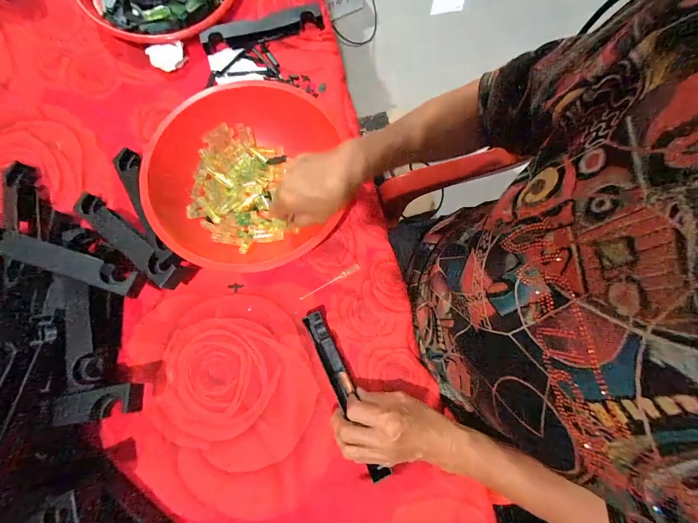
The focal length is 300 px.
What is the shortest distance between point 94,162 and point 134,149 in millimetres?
65

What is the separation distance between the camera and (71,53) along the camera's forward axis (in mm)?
504

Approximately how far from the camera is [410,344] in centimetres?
38.3

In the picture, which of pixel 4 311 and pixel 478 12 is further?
pixel 478 12

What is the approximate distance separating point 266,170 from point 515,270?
341mm

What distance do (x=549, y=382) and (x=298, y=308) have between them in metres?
0.279

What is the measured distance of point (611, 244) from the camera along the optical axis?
0.177 metres

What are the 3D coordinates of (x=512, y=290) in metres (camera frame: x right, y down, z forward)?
(0.131, 0.023, 0.243)

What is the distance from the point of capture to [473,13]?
157.1 centimetres

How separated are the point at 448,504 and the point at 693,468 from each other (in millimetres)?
268

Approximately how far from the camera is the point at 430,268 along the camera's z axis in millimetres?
404

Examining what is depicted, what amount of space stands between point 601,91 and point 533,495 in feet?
1.207

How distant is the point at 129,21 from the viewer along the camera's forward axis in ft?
1.590

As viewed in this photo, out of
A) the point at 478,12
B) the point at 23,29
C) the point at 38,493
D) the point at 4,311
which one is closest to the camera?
the point at 38,493

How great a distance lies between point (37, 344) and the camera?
0.341m

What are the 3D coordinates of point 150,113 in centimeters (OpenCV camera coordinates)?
(-31.0, -23.2, 47.1)

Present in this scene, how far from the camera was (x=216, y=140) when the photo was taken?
42.2 cm

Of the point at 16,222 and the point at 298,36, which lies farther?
the point at 298,36

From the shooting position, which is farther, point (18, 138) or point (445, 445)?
point (18, 138)

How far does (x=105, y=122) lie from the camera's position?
0.472 m

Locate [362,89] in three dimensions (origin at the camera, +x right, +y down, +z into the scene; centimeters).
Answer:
(4.7, -62.7, 110.1)

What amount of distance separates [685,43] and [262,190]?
1.315 ft

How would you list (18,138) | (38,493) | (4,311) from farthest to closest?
(18,138), (4,311), (38,493)
